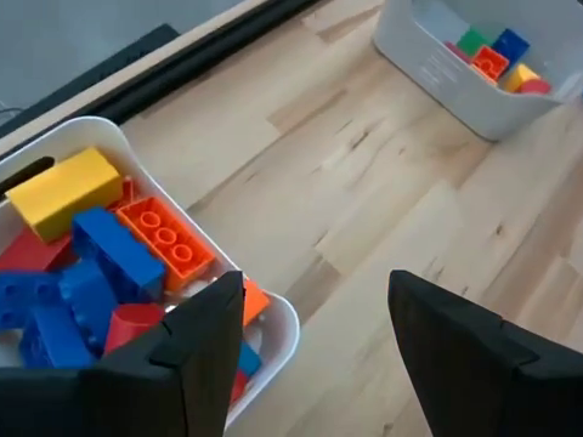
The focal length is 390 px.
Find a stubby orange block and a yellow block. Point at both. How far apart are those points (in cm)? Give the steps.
Stubby orange block: pixel (174, 244), depth ≈ 26.2 cm
Yellow block: pixel (79, 186), depth ≈ 24.8 cm
Gap across the image ≈ 6.8 cm
Depth gap = 26.2 - 24.8 = 1.4 cm
Straight-line distance = √(gap across the image² + depth gap²) = √(6.8² + 1.4²) = 6.9 cm
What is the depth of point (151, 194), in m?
0.270
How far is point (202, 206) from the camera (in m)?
0.326
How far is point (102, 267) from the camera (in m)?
0.239
